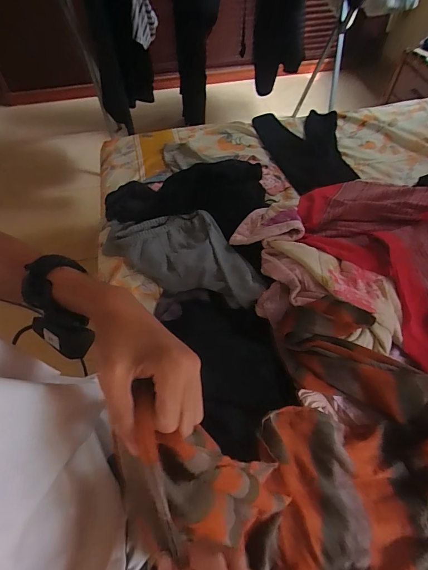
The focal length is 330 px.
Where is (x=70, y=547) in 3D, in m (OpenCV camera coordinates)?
(-0.122, 0.223, 0.276)

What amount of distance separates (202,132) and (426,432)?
4.466 ft

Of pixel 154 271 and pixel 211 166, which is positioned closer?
pixel 154 271

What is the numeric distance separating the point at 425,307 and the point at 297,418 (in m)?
0.460

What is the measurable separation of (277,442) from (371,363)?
11.31 inches

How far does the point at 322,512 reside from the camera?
67.3 cm

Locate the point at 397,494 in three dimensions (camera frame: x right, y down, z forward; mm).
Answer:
(387, 443, 687)

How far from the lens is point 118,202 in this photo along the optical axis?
120.6 cm

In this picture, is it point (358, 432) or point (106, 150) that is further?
point (106, 150)

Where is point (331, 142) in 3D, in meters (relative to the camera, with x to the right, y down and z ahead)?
(0.536, -0.654, 1.489)

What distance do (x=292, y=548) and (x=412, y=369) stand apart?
46.0cm

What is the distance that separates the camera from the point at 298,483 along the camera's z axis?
703 mm

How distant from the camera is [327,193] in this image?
1154 mm

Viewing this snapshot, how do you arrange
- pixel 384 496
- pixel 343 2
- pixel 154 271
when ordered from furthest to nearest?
pixel 343 2 > pixel 154 271 > pixel 384 496

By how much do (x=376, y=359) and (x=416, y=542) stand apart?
1.157 ft

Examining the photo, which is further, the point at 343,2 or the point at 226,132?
the point at 343,2

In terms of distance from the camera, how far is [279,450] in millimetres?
677

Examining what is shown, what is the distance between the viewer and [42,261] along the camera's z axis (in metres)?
0.312

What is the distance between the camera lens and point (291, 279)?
2.862 feet

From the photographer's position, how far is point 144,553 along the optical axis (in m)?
0.363

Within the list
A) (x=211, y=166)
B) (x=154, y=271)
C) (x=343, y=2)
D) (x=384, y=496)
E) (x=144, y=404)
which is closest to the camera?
(x=144, y=404)

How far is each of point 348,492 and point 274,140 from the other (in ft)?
4.540

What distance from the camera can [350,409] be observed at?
0.778m
